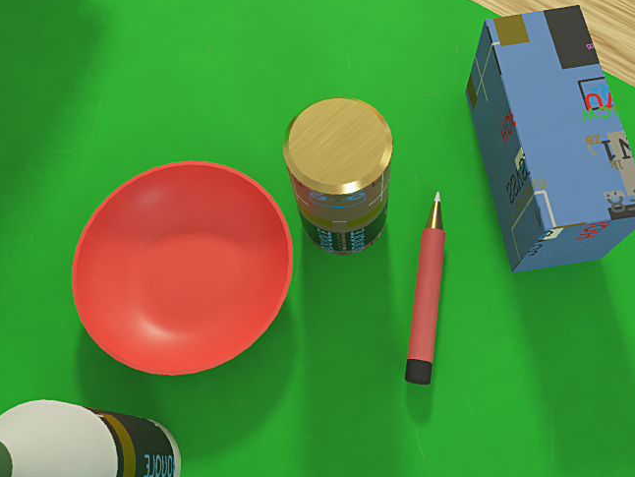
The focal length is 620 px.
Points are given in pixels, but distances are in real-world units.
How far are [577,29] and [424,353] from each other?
24.5 centimetres

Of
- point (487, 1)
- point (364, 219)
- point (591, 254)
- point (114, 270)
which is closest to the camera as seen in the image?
point (364, 219)

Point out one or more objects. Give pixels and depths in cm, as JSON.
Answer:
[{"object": "box", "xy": [551, 141], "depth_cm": 39.1}, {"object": "marker", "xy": [426, 298], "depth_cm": 43.7}, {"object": "can", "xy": [339, 172], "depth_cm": 36.0}, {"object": "bottle", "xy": [57, 470], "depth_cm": 28.1}]

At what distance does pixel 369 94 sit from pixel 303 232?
0.13 meters

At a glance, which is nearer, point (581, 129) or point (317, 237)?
point (581, 129)

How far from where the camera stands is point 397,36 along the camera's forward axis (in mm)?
535

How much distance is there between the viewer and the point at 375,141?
366mm

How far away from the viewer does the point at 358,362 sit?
17.46 inches

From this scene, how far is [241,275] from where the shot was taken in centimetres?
46.8

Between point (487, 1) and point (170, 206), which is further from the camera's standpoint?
point (487, 1)

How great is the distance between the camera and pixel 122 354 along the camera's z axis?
426mm

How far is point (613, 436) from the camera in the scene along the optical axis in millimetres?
414

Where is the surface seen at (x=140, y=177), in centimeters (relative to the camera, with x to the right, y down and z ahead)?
(-13.3, -4.6, 46.7)

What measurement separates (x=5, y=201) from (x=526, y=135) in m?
0.41

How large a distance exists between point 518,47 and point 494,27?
2.3 centimetres

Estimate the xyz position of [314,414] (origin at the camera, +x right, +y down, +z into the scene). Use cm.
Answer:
(-0.2, 12.3, 43.4)

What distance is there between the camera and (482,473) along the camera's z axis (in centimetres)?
41.3

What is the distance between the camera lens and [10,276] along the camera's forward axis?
0.49 m
